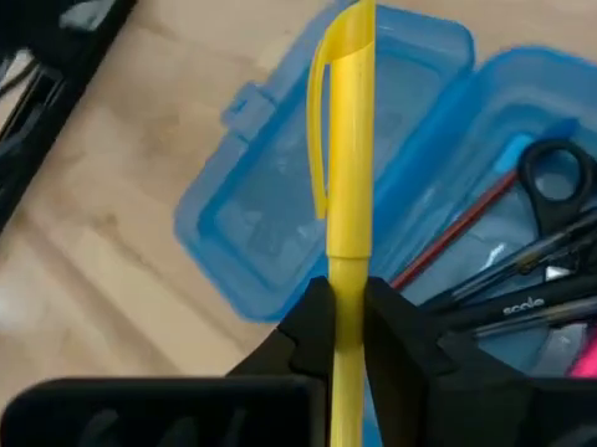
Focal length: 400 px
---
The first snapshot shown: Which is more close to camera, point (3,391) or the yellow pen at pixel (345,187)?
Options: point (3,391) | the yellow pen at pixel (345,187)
the yellow pen at pixel (345,187)
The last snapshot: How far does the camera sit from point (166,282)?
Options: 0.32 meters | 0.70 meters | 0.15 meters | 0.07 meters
0.32 meters
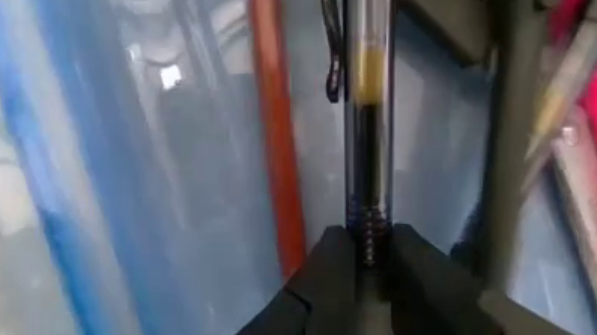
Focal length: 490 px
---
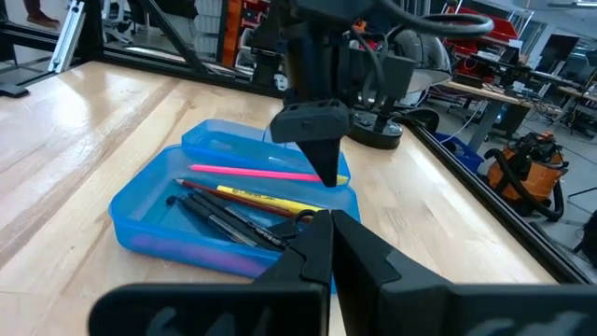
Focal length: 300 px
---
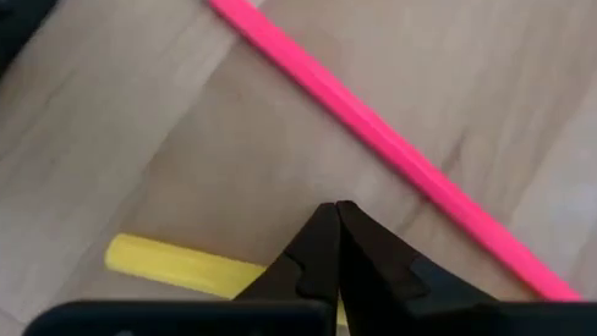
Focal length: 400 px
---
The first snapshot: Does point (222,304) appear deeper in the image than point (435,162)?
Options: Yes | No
Yes
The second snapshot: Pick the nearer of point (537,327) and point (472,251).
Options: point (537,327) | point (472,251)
point (537,327)
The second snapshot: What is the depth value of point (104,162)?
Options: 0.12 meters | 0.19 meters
0.12 meters
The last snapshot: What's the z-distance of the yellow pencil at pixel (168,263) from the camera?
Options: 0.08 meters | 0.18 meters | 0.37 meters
0.08 meters
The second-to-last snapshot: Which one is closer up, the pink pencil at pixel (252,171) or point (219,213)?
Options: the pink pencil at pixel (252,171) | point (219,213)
point (219,213)
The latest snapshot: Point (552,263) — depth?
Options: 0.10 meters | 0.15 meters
0.10 meters
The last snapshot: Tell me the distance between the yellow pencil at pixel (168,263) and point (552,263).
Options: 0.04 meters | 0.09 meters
0.09 meters
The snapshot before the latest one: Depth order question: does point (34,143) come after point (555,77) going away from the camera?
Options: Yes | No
No
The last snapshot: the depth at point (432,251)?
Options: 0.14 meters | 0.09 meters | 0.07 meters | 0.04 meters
0.09 meters
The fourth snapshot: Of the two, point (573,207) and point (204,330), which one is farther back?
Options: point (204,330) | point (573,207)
point (573,207)
